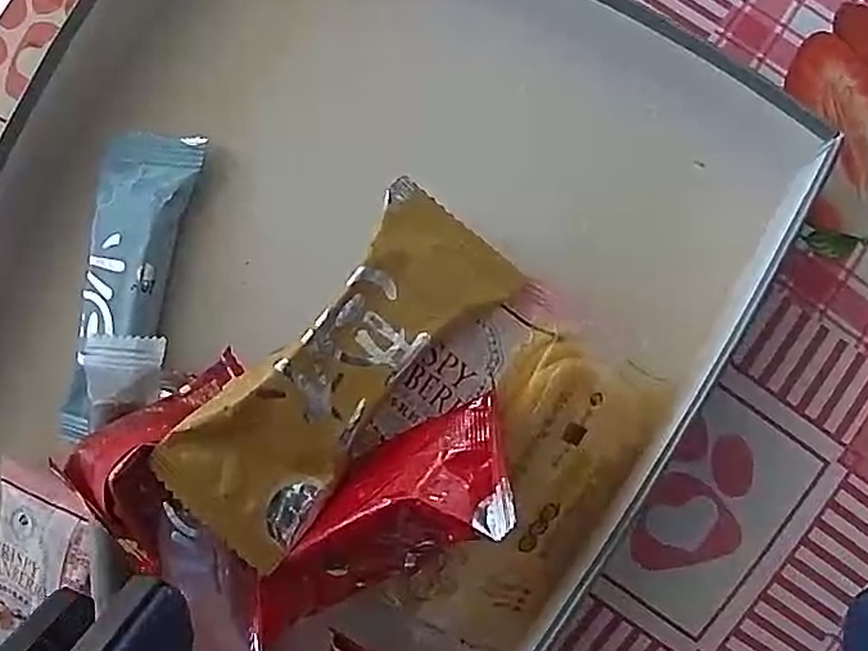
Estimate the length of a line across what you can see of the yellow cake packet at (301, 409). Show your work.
Actual size ~ 9.7 cm
Endpoints: (201, 523), (464, 225)
Size in pixels = sqrt((464 - 201)**2 + (523 - 225)**2) = 397 px
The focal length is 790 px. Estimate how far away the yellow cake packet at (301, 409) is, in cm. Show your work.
Depth = focal length * actual size / size in pixels = 790 * 9.7 / 397 = 19.3 cm
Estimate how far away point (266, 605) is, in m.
0.187
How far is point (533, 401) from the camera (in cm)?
18.7
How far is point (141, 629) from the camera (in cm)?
9.3
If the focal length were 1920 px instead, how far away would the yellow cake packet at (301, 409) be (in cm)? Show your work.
Depth = focal length * actual size / size in pixels = 1920 * 9.7 / 397 = 46.9 cm
